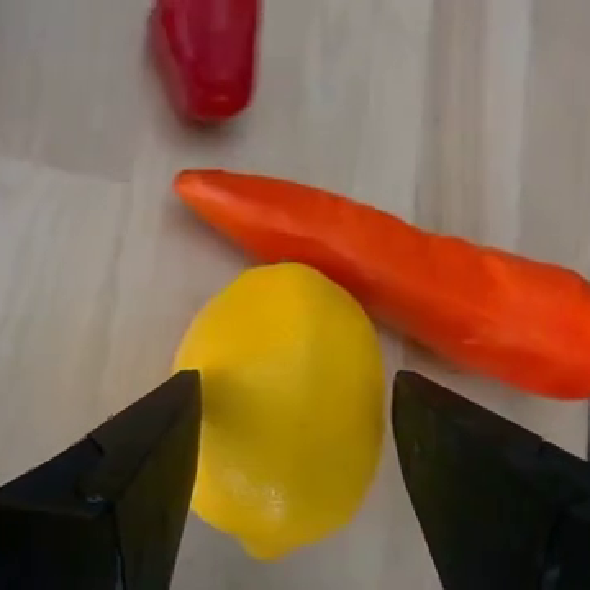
Input: With only leftward moves allowed in the camera's view, which of the yellow lemon at (282, 408) or the orange carrot at (425, 287) should be moved to close the gap between them?
Output: the orange carrot
Input: If the photo is trimmed a little at a time from the bottom, which of the orange carrot at (425, 287) or the yellow lemon at (282, 408) gets cut off first?
Output: the yellow lemon
Input: If a line-scan sensor read this frame column by column starting from the right edge, which would it capture first, the yellow lemon at (282, 408) or the orange carrot at (425, 287)?
Output: the orange carrot
